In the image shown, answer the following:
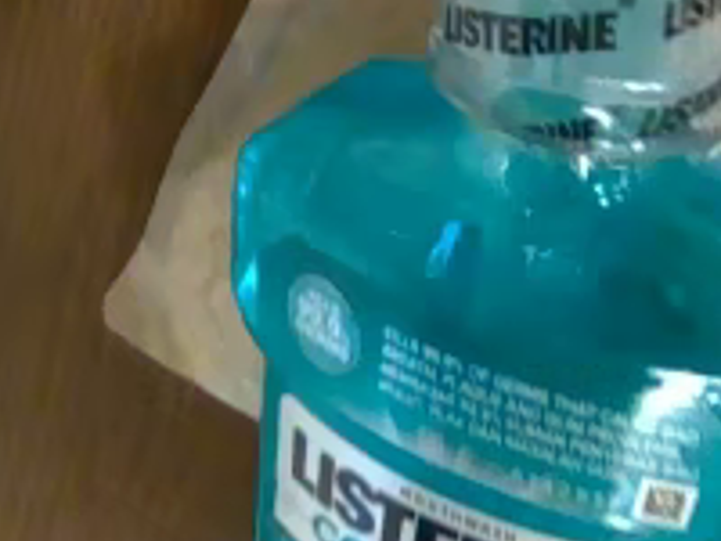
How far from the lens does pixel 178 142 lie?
0.697 feet

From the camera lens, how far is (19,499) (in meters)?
0.242

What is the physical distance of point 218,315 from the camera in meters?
0.212

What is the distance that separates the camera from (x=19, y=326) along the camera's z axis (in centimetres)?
23.4

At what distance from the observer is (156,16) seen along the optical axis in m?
0.211

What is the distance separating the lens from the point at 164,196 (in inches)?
8.44

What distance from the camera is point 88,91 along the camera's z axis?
0.719ft

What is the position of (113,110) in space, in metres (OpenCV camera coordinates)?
(-0.045, -0.029, 0.218)

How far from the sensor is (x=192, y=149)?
211 mm

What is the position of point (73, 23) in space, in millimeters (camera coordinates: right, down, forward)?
(-52, -45, 217)

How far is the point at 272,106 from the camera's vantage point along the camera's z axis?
20.2 cm

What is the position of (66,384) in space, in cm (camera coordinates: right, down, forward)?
(-5.7, 2.2, 23.3)
